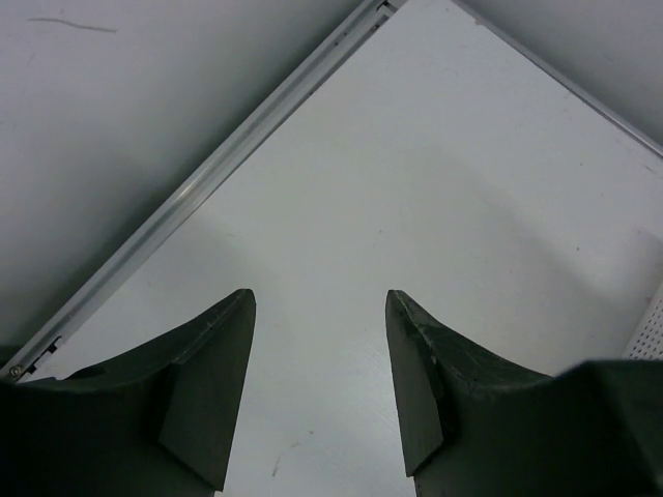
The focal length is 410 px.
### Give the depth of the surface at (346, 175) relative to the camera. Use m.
0.488 m.

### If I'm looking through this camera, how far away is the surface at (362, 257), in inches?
18.4 in.

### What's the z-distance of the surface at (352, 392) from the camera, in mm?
437 mm.

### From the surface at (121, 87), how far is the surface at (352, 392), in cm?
39.7 cm.

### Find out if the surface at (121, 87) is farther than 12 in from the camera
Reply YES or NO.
YES.

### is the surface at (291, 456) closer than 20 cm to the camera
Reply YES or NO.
NO.

